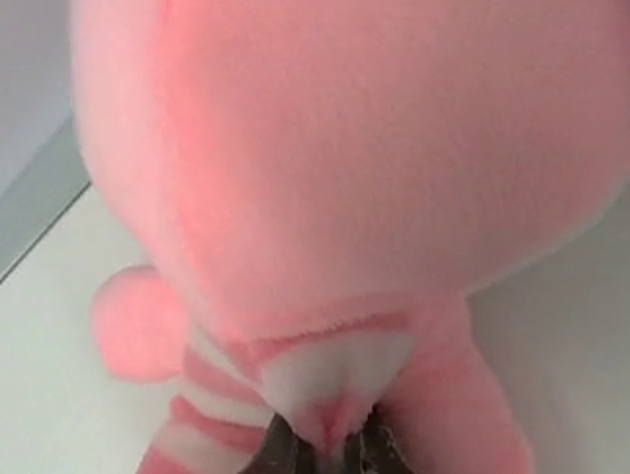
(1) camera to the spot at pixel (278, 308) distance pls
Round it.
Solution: That's 11 centimeters.
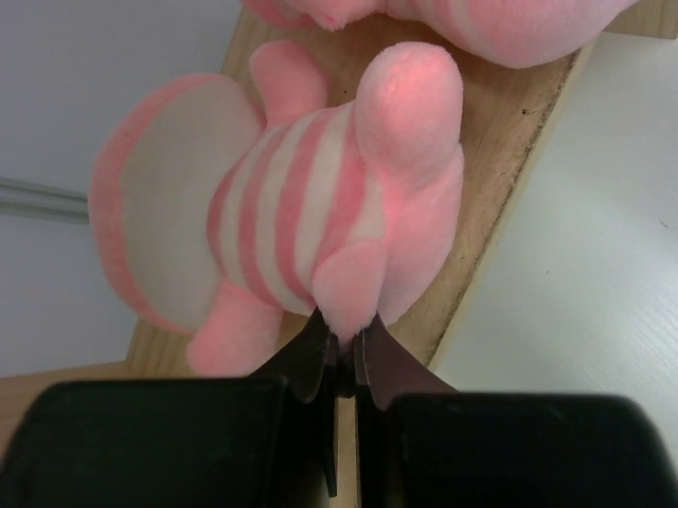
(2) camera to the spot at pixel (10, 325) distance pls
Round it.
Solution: That's 42 centimeters.
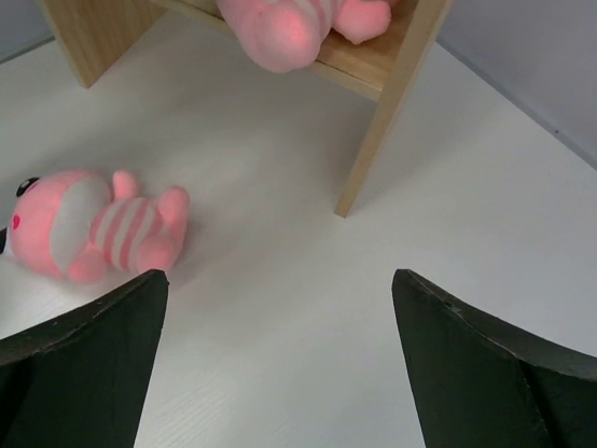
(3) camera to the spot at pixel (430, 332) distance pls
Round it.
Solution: That's 11 centimeters.
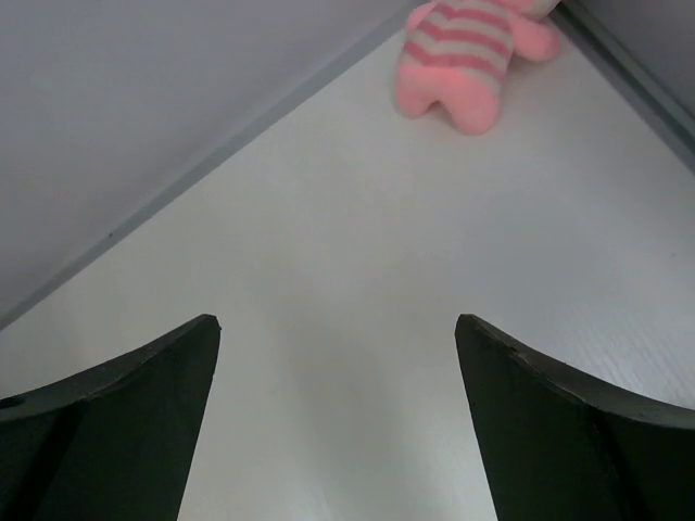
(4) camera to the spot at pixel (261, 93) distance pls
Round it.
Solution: That's 45 centimeters.
